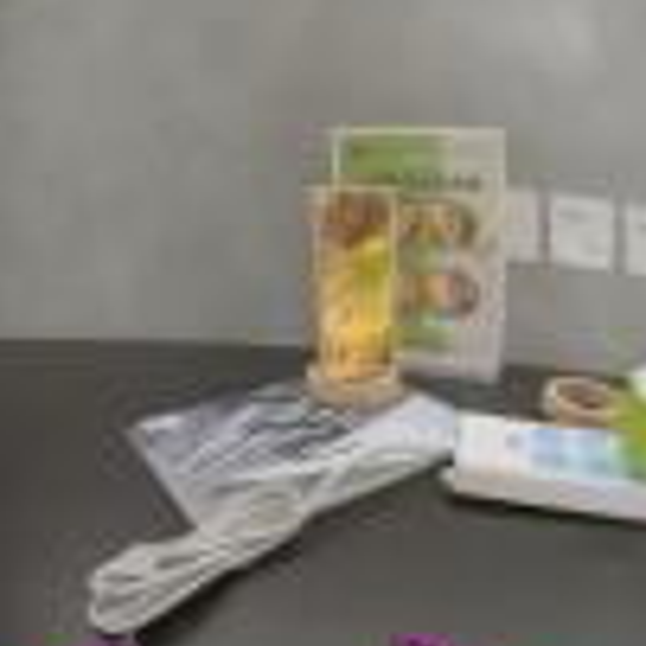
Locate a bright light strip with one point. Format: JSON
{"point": null}
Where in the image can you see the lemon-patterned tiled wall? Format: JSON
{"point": null}
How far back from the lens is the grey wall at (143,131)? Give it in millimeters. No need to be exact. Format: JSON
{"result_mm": 798}
